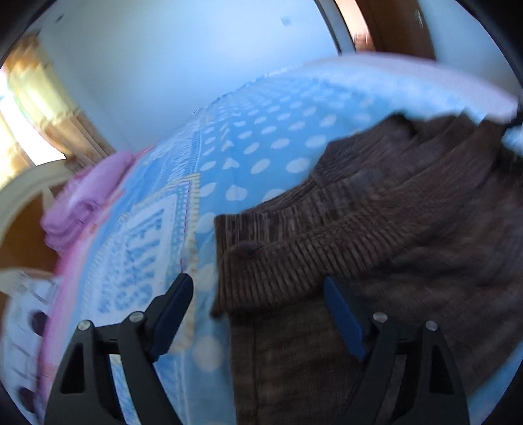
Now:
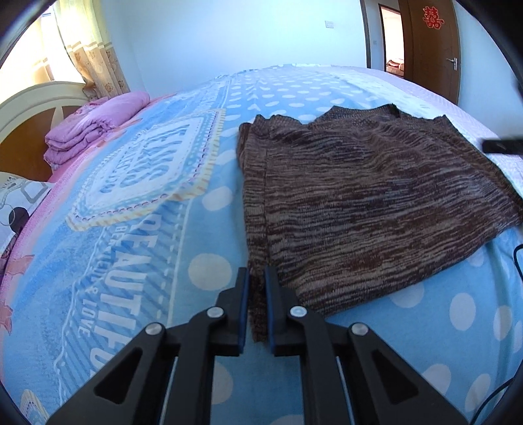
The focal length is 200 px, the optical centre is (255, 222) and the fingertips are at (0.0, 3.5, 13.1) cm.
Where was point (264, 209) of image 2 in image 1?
[255, 379]
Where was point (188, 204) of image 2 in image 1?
[181, 361]
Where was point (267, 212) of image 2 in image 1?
[258, 383]
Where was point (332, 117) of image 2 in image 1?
[331, 162]
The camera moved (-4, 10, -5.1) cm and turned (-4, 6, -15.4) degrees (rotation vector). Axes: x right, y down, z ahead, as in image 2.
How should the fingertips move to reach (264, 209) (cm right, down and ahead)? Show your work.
In image 1: (255, 379)
Lens distortion: too large to triangulate
Depth ≈ 14.4 cm
Right of the camera = (x - centre x) * depth / focal length = (264 - 255) * 14.4 / 200 = 0.6 cm
Down from the camera = (y - centre y) * depth / focal length = (209 - 222) * 14.4 / 200 = -0.9 cm
From the fingertips = (right, down, depth) - fingertips = (0.6, -0.9, 14.4) - (0.0, 3.5, 13.1) = (0.6, -4.4, 1.3) cm
Between the fingers? no
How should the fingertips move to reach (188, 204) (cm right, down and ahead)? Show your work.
In image 1: (181, 361)
Lens distortion: too large to triangulate
Depth ≈ 17.9 cm
Right of the camera ≈ -6.2 cm
Down from the camera ≈ -1.6 cm
From the fingertips = (right, down, depth) - fingertips = (-6.2, -1.6, 17.9) - (0.0, 3.5, 13.1) = (-6.2, -5.1, 4.8) cm
Between the fingers? no
